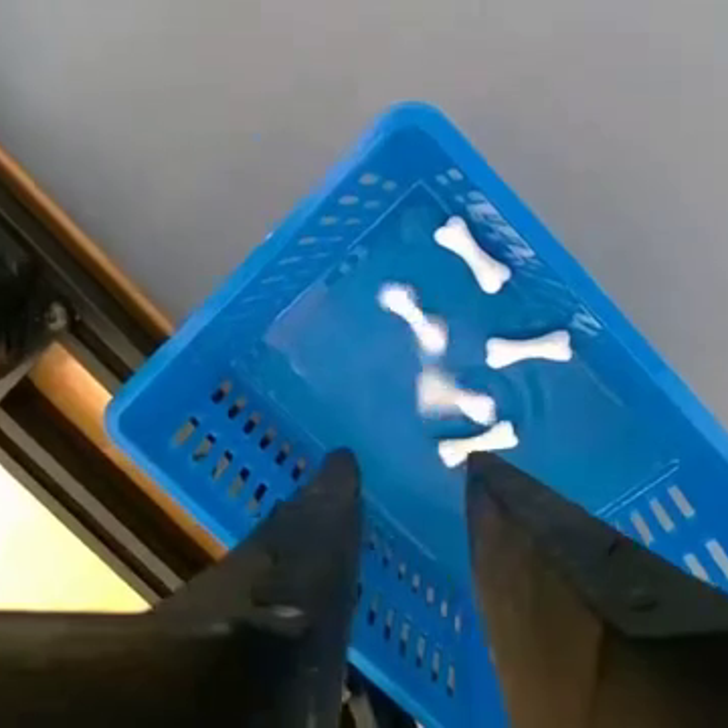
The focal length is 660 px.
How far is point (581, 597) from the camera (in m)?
0.062
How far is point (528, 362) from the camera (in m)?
0.206
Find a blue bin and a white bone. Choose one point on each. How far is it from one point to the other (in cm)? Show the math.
Blue bin: at (278, 383), depth ≈ 22.1 cm
White bone: at (453, 235), depth ≈ 19.5 cm
Offset in the image plane ≈ 7.0 cm
Depth offset = 22.1 - 19.5 = 2.6 cm
Straight-line distance = √(offset in the image plane² + depth offset²) = √(7.0² + 2.6²) = 7.5 cm
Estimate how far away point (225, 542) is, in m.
0.186
